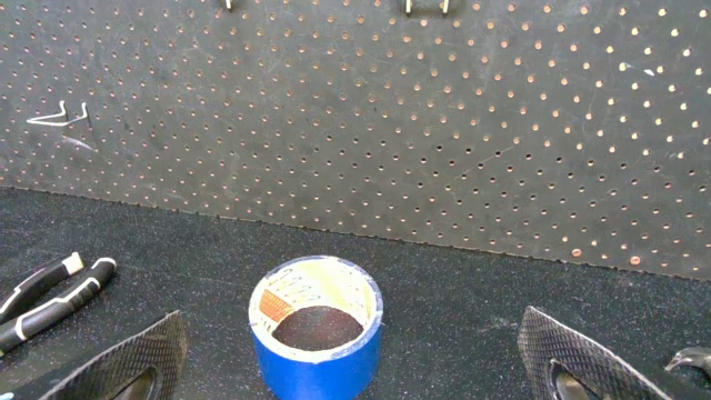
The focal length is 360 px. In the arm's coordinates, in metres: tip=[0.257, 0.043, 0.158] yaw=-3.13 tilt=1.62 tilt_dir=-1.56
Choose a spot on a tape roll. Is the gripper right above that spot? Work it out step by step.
Tape roll: pixel (317, 332)
Where the gripper would land: below the image
Offset right in the image ≈ -0.033 m
Offset up in the image ≈ 0.110 m
Image right, in the arm's axes = (cos(yaw), sin(yaw)) = (cos(-3.13), sin(-3.13)) = (-1.000, -0.012)
Image up, in the arm's axes = (-sin(yaw), cos(yaw)) = (0.012, -1.000)
Move = offset right × image right + offset up × image up = -0.033 × (-1.000, -0.012) + 0.110 × (0.012, -1.000) = (0.034, -0.110) m
Goal = tip + move = (0.257, 0.043) + (0.034, -0.110) = (0.291, -0.067) m
Distance to move = √(0.034² + (-0.110)²) = 0.115 m
Lined up (within 0.02 m)? 0.115 ≥ 0.02, so no
